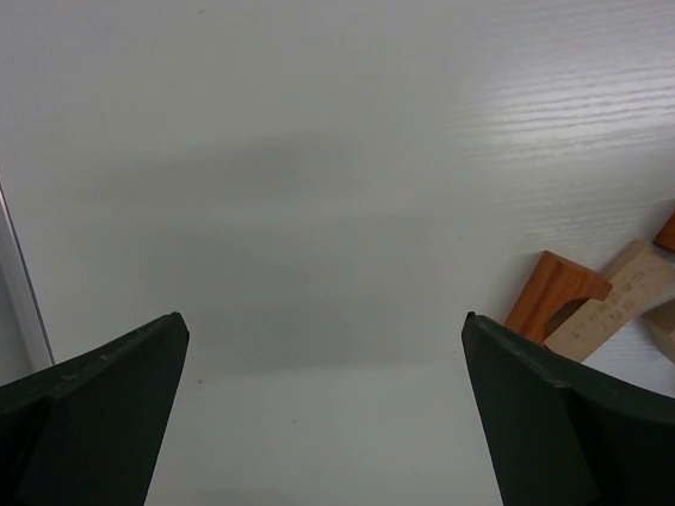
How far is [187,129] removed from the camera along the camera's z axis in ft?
0.912

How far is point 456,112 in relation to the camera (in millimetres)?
250

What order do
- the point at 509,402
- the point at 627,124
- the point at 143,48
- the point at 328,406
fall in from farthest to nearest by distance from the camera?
the point at 328,406
the point at 143,48
the point at 627,124
the point at 509,402

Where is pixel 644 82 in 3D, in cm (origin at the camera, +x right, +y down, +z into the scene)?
(15.4, -8.5, 23.2)

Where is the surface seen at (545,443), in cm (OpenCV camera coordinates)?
(4.0, 3.7, 8.8)

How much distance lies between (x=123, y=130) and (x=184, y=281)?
0.099m

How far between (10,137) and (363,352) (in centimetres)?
26.2

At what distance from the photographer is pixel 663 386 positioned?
10.34 inches

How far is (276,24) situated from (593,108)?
0.568 feet

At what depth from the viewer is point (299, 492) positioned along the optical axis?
0.322m

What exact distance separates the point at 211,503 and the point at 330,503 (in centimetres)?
9.1

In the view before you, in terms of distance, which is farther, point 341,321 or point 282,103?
point 341,321

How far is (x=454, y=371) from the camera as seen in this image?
28.3cm

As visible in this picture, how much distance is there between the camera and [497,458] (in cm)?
11.5

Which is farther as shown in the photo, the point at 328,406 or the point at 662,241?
the point at 328,406

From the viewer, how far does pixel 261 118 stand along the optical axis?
269mm

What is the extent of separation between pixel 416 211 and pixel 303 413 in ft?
0.500

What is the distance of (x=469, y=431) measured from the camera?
290 mm

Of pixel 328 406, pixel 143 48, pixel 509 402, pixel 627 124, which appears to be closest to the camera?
pixel 509 402

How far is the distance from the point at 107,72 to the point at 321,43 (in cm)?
12.9

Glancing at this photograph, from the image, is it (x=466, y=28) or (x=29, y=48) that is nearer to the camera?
(x=466, y=28)

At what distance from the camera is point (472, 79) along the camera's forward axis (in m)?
0.245

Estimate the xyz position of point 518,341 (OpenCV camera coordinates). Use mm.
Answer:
(44, 21, 112)
